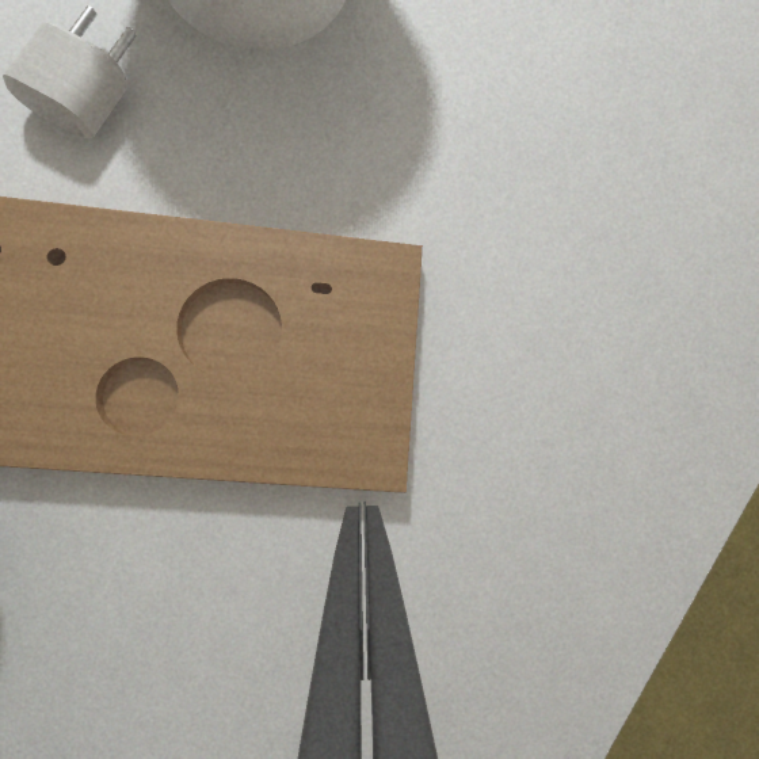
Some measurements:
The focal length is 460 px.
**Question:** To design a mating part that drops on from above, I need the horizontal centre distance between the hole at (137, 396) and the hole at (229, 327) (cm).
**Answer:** 5

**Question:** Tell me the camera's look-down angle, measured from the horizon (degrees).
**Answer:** 81

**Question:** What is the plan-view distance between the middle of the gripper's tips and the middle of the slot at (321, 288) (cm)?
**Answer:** 9

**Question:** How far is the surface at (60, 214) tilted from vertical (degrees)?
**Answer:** 90

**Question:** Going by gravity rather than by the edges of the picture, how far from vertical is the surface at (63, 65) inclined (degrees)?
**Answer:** 90

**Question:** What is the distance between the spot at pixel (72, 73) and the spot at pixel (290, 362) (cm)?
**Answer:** 15

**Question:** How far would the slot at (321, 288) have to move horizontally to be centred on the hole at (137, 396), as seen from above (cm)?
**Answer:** 9

